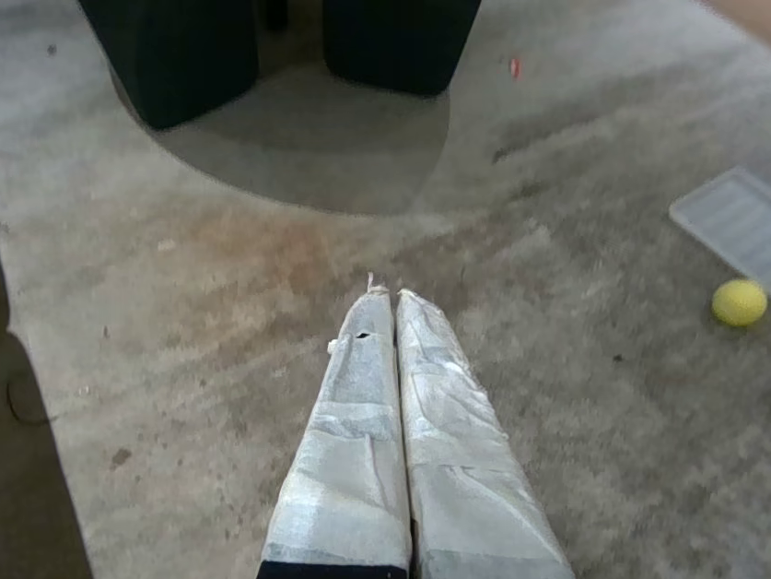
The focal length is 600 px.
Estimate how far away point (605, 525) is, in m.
0.70
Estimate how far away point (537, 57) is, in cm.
118.3
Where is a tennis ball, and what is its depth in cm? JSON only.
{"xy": [737, 301], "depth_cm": 81.3}
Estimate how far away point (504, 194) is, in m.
0.98
